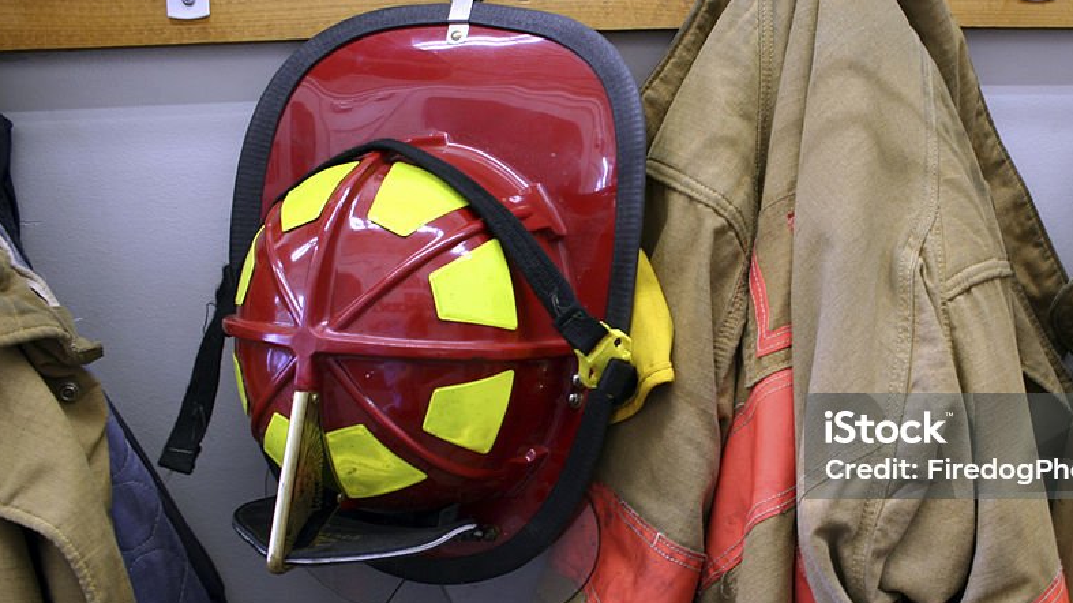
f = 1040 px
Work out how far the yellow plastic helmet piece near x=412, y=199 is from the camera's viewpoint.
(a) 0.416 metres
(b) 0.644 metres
(b) 0.644 metres
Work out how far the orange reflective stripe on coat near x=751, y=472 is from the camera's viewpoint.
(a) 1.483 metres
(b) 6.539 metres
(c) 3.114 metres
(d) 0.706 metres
(d) 0.706 metres
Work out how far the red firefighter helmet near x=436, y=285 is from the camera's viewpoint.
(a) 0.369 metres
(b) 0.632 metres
(b) 0.632 metres
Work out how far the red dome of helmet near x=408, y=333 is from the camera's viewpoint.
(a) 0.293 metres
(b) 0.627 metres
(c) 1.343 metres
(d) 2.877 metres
(b) 0.627 metres
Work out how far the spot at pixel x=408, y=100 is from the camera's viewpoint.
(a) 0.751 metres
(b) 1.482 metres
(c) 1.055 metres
(a) 0.751 metres
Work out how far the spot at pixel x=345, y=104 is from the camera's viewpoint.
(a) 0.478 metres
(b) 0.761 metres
(b) 0.761 metres
